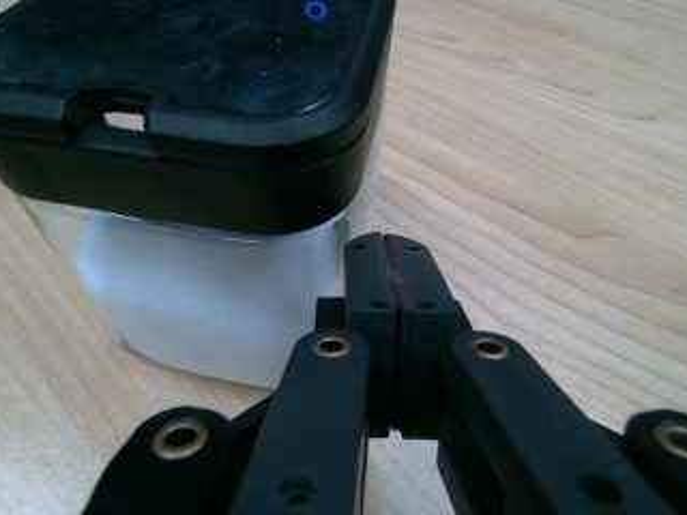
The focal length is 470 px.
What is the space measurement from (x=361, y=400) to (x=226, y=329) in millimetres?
58

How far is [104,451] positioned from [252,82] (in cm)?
10.2

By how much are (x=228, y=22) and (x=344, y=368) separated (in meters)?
0.066

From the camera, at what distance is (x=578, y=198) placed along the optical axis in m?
0.190

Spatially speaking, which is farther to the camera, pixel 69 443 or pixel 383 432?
pixel 69 443

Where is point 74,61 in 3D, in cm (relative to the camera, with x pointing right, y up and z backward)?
(-4.4, 3.2, -7.6)

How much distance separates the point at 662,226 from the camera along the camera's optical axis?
0.181m

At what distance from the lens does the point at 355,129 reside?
0.074 meters

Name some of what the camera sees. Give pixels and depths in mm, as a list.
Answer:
- container (200,138): 67 mm

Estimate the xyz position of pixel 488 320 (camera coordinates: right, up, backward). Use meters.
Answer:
(0.046, -0.020, -0.150)

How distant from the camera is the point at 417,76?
0.251 meters

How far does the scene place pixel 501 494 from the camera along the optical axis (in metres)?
0.062

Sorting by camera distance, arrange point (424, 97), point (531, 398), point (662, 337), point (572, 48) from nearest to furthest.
point (531, 398) < point (662, 337) < point (424, 97) < point (572, 48)

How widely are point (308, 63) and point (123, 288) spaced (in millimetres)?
66

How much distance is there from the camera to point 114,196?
0.250 ft

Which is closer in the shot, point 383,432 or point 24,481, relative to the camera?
point 383,432

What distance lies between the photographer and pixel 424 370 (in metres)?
0.078

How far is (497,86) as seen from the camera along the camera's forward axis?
24.5cm
